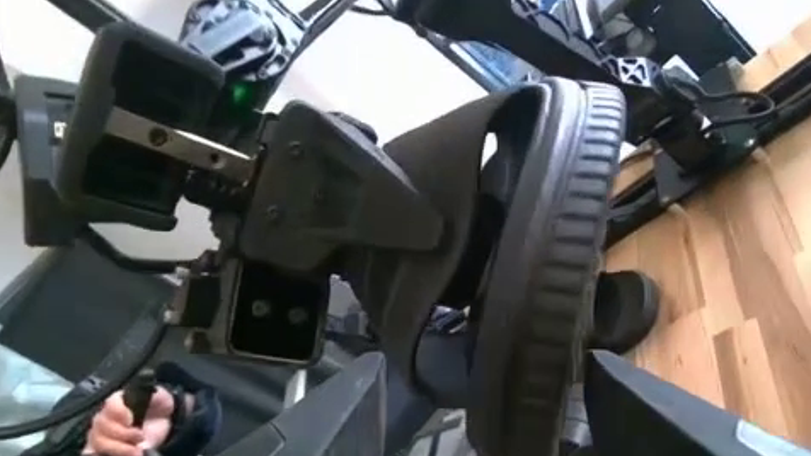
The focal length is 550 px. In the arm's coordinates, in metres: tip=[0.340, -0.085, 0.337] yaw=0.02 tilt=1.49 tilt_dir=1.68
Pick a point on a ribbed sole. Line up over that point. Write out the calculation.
Ribbed sole: pixel (546, 264)
Spot straight below the gripper: below the image
Gap right in the image ≈ 0.019 m
Gap up in the image ≈ 0.020 m
Image right, in the arm's axes = (cos(yaw), sin(yaw)) = (cos(0.02), sin(0.02)) = (1.000, 0.020)
Image up, in the arm's axes = (-sin(yaw), cos(yaw)) = (-0.020, 1.000)
Move = gap right × image right + gap up × image up = 0.019 × (1.000, 0.020) + 0.020 × (-0.020, 1.000) = (0.019, 0.020) m
Goal = tip + move = (0.340, -0.085) + (0.019, 0.020) = (0.359, -0.065) m
Distance to move = √(0.019² + 0.020²) = 0.028 m
Lined up to begin with (within 0.02 m)? 0.028 ≥ 0.02, so no
